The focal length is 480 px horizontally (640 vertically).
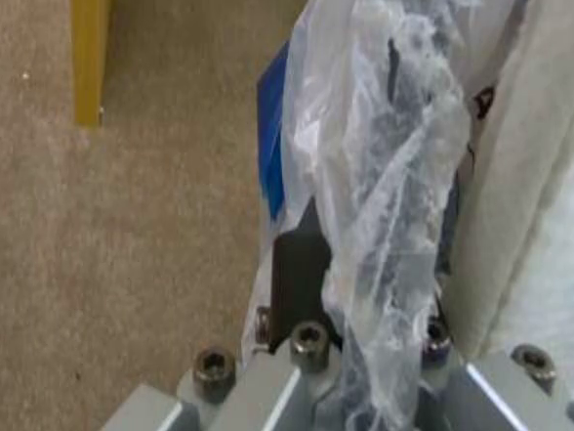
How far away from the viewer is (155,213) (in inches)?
20.38

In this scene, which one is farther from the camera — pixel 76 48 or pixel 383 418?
pixel 76 48

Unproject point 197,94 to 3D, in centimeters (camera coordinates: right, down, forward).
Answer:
(-11.3, -11.5, 61.0)

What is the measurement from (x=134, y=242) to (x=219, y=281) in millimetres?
93

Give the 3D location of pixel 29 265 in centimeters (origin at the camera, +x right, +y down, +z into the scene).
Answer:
(-24.4, 3.6, 45.1)

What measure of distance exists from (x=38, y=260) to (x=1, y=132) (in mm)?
126

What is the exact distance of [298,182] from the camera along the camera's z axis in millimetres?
122

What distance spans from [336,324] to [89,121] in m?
0.50

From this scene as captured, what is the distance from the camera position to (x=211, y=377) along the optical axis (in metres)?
0.09

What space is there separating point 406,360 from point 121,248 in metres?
0.44

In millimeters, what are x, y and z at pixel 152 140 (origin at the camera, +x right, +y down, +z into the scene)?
(-156, -65, 559)

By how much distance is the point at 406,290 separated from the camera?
94 millimetres

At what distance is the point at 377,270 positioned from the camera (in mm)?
94

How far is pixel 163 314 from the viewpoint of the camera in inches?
18.50

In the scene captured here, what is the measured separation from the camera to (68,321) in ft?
1.44

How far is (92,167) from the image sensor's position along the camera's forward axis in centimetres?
51.8

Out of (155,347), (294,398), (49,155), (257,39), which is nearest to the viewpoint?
(294,398)

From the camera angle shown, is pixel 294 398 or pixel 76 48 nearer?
pixel 294 398

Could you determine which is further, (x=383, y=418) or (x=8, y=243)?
(x=8, y=243)

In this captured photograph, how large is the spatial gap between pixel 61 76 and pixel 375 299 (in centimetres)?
55.8

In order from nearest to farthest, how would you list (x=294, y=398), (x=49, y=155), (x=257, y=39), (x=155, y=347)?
(x=294, y=398), (x=155, y=347), (x=49, y=155), (x=257, y=39)

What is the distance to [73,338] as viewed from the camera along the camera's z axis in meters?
0.43
